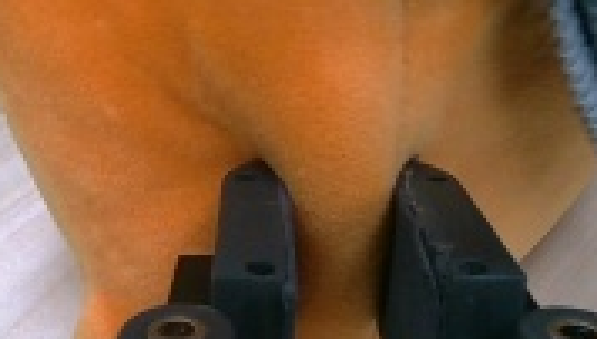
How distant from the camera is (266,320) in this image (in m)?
0.07

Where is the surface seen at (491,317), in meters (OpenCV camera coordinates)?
(0.019, 0.015, 0.073)

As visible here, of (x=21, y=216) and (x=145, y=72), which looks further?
(x=21, y=216)

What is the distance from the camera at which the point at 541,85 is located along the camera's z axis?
0.379 feet

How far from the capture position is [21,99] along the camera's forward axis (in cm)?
10.3

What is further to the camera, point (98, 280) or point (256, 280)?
point (98, 280)

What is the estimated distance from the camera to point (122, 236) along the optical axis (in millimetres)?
108

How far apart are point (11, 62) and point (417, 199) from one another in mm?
59

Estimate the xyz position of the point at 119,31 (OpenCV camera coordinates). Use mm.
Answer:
(-24, -18, 95)

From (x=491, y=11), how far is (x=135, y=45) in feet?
0.18

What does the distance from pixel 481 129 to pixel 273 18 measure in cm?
3.6

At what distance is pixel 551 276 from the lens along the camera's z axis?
0.577 ft

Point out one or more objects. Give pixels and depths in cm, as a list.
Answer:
- orange cloth [233, 35]: 10.0 cm

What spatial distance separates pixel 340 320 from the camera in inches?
4.05

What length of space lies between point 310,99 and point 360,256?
0.02m

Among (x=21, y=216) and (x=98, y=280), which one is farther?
(x=21, y=216)

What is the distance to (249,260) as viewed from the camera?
76 mm

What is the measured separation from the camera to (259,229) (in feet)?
0.27
